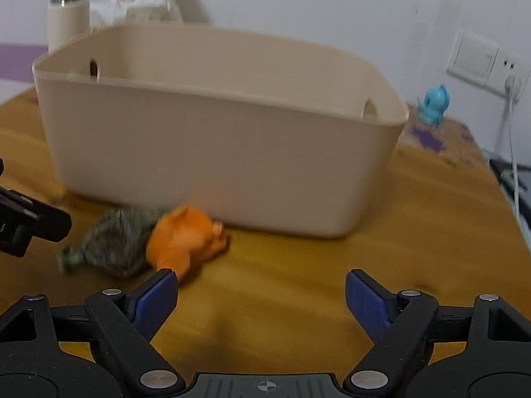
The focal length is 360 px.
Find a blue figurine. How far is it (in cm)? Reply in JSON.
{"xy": [433, 103], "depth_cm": 55.6}
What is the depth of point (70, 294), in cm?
21.2
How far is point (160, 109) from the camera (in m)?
0.22
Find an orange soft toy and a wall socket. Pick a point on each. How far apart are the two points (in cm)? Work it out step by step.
Orange soft toy: at (187, 237), depth ≈ 23.4 cm
Wall socket: at (488, 60), depth ≈ 55.1 cm
Offset across the image ≈ 55.4 cm
Depth offset = 55.1 − 23.4 = 31.7 cm
Distance = √(offset across the image² + depth offset²) = √(55.4² + 31.7²) = 63.8 cm
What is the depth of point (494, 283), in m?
0.29
